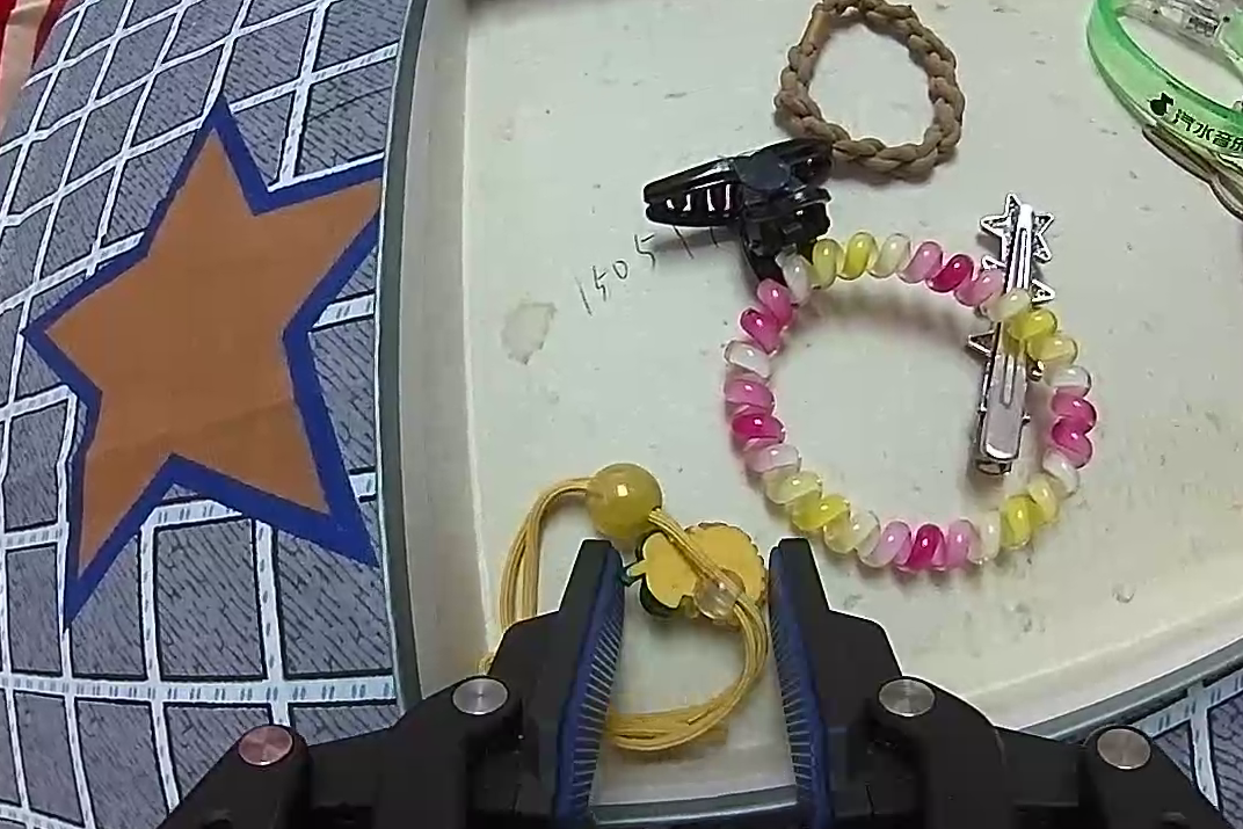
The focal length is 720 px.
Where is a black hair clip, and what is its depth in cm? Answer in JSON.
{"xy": [762, 194], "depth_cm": 13.4}
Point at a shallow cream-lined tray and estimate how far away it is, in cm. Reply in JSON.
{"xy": [595, 37], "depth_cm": 17.5}
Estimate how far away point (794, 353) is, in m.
0.142
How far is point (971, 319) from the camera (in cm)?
14.3
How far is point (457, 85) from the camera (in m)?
0.167
